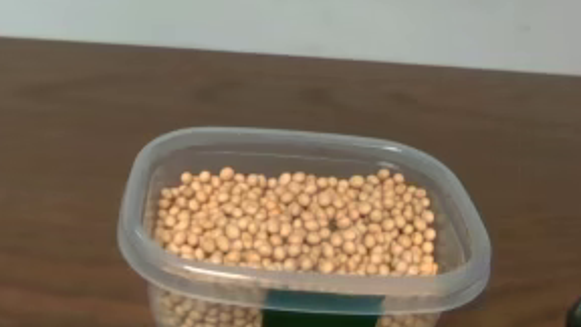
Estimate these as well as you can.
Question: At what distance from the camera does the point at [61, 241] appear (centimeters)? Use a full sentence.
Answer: The distance from the camera to the point at [61, 241] is 36.0 centimeters.

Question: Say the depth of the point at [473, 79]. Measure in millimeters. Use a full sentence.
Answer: The point at [473, 79] lies at roughly 618 millimeters from the camera.

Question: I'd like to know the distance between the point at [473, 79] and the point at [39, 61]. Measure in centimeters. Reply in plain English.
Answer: Straight-line distance, the point at [473, 79] to the point at [39, 61]: 39.1 centimeters.

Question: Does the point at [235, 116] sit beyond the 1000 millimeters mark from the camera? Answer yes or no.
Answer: No.

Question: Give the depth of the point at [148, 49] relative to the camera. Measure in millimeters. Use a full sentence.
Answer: The depth of the point at [148, 49] is 600 millimeters.

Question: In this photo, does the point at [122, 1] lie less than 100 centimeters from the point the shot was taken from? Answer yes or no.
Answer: Yes.

